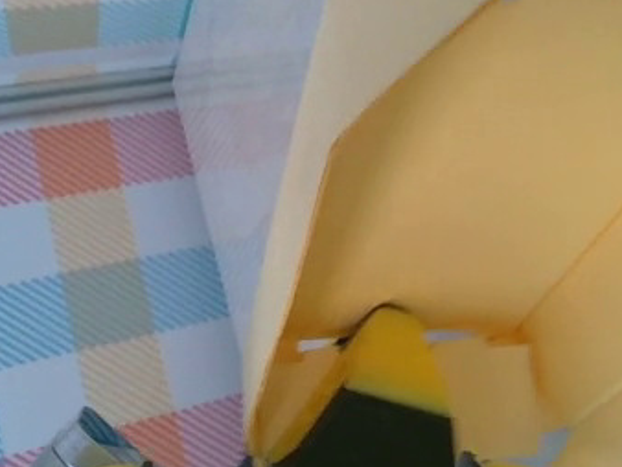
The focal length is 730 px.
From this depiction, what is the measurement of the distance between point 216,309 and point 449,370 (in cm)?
58.4

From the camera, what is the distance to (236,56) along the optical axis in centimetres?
57.0

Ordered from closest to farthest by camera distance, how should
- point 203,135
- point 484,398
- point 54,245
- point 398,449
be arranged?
point 398,449
point 484,398
point 203,135
point 54,245

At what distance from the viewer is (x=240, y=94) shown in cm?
58.0

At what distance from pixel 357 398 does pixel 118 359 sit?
0.610 meters

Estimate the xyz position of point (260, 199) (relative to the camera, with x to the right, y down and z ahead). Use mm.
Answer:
(-41, -28, 586)

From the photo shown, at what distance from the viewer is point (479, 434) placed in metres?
0.259

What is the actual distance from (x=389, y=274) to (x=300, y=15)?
0.253 m

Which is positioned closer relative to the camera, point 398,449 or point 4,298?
point 398,449

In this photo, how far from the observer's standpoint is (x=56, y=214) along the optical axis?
79.5 cm

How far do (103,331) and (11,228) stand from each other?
0.150m

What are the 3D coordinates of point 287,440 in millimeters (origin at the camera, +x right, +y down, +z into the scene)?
(-7, 61, 215)

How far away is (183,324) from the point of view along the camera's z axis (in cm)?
80.6

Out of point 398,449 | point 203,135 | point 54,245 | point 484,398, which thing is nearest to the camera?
point 398,449

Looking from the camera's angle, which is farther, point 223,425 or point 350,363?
point 223,425

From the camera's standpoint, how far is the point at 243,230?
646 millimetres

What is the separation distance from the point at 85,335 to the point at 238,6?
1.340 feet

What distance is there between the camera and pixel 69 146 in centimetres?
82.0

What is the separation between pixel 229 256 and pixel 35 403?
0.836 feet

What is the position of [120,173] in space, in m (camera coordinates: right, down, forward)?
(-0.220, -0.069, 0.830)

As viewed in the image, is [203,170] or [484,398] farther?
[203,170]

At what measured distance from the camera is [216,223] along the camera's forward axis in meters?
0.742

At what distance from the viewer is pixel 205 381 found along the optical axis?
2.614ft
